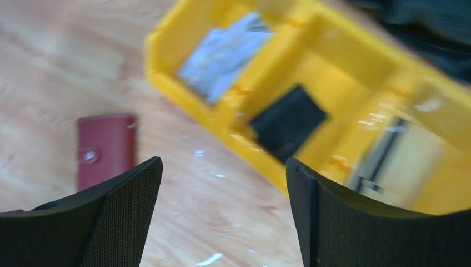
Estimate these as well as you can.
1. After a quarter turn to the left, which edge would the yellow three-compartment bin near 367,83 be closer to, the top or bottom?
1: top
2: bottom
1
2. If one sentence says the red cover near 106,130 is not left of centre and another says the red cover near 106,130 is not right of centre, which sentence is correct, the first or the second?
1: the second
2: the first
1
